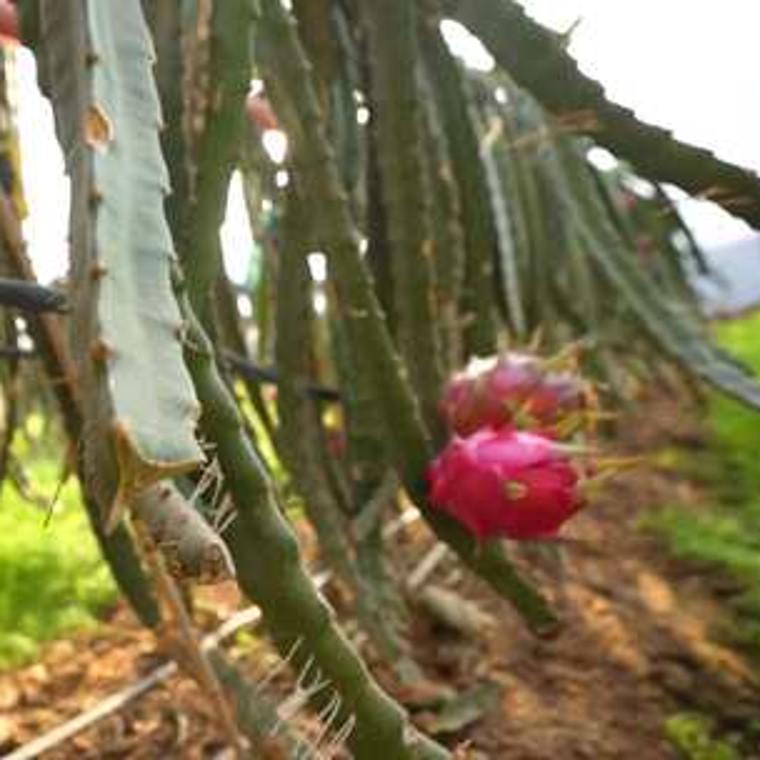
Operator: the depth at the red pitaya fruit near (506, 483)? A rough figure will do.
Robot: The distance between the lens and the red pitaya fruit near (506, 483) is 102 centimetres.
